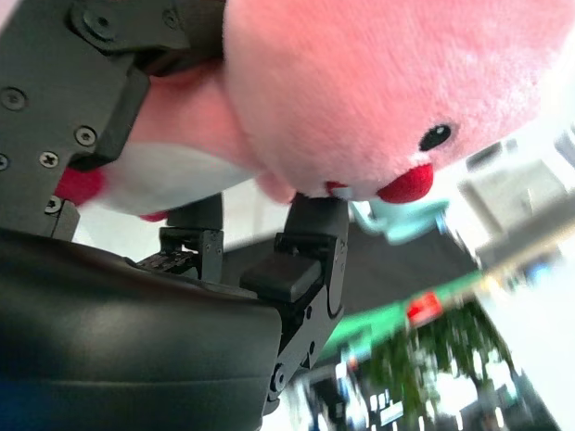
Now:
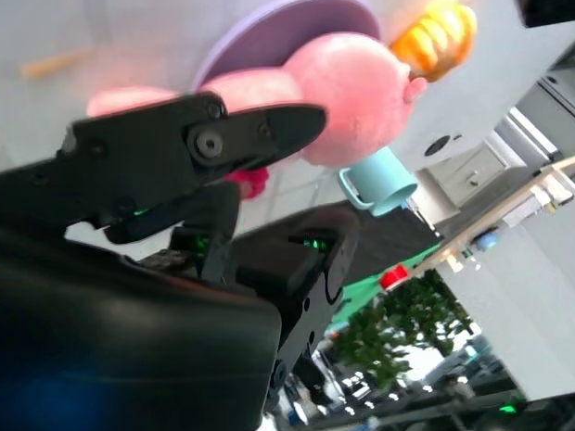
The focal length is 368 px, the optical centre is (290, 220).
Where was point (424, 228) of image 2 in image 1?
[463, 253]
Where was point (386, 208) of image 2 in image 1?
[411, 229]
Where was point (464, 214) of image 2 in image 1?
[512, 239]
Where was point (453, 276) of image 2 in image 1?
[494, 306]
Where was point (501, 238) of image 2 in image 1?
[555, 269]
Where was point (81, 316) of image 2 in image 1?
on the gripper
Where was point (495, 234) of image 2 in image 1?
[549, 265]
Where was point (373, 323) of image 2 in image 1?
[403, 347]
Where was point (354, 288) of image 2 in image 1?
[375, 314]
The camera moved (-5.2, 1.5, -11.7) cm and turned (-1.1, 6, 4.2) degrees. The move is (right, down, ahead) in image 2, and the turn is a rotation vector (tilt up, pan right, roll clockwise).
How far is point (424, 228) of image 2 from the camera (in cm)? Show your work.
Same point in image 1: (463, 253)
Lens distortion: small
Corrected for the turn = (463, 253) rotated by (1.1, -6, -4.2) degrees = (419, 234)
Parallax in y = 234 − 228 = 6 px, too small to triangulate
Depth ≈ 114.8 cm
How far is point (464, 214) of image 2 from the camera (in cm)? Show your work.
Same point in image 1: (512, 239)
Lens distortion: small
Corrected for the turn = (512, 239) rotated by (1.1, -6, -4.2) degrees = (463, 217)
Parallax in y = 217 − 214 = 3 px, too small to triangulate
Depth ≈ 209.9 cm
